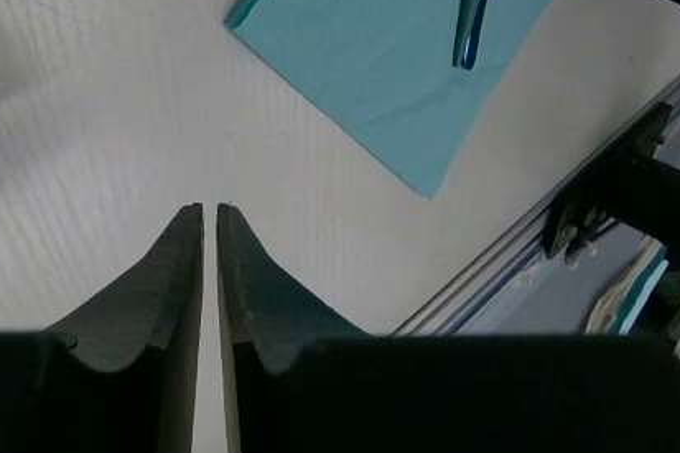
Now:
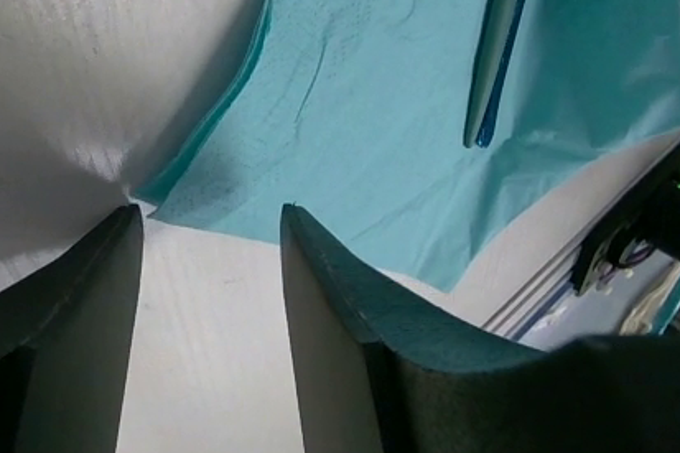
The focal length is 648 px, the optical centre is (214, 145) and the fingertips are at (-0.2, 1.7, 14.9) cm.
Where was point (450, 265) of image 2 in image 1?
[439, 180]
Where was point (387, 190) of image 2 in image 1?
[395, 82]
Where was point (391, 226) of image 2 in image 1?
[396, 122]
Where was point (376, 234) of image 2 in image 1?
[385, 126]
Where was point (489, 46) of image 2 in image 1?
out of view
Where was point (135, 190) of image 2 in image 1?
[228, 10]
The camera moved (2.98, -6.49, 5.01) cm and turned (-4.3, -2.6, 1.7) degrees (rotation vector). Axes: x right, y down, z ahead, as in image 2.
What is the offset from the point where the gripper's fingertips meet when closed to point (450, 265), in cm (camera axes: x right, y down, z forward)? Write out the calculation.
Match in image 1: (439, 180)
Lens distortion: small
With the camera's turn undone = (439, 180) rotated by (4.3, 2.6, -1.7) degrees = (473, 124)
Disparity in y = 124 - 265 = -141 px
Pixels from centre = 124 - 145 = -21 px
Depth = (focal length * move down - pixels from centre * move ahead) / disparity = (648 * (-6.49) - (-21) * 5.01) / (-141) = (-4205.52 - (-105.21)) / (-141) = -4100.31 / (-141) = 29.1 cm
Right of the camera = (x - centre x) * depth / focal length = (450 - 214) * 29.1 / 648 = 10.6 cm
Down from the camera = (y - centre y) * depth / focal length = (265 - 145) * 29.1 / 648 = 5.4 cm
Offset = (right, down, depth) - fingertips = (10.6, 5.4, 29.1) - (-0.2, 1.7, 14.9) = (10.8, 3.7, 14.2) cm
Would the fingertips close on that exact spot? no
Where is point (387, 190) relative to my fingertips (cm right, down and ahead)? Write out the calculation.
Match in image 1: (395, 82)
Lens distortion: small
With the camera's turn undone = (395, 82) rotated by (4.3, 2.6, -1.7) degrees = (427, 25)
Disparity in y = 25 - 190 = -165 px
Pixels from centre = 25 - 145 = -120 px
Depth = (focal length * move down - pixels from centre * move ahead) / disparity = (648 * (-6.49) - (-120) * 5.01) / (-165) = (-4205.52 - (-601.2)) / (-165) = -3604.32 / (-165) = 21.8 cm
Right of the camera = (x - centre x) * depth / focal length = (387 - 214) * 21.8 / 648 = 5.8 cm
Down from the camera = (y - centre y) * depth / focal length = (190 - 145) * 21.8 / 648 = 1.5 cm
Offset = (right, down, depth) - fingertips = (5.8, 1.5, 21.8) - (-0.2, 1.7, 14.9) = (6.0, -0.2, 6.9) cm
Would the fingertips close on that exact spot? no
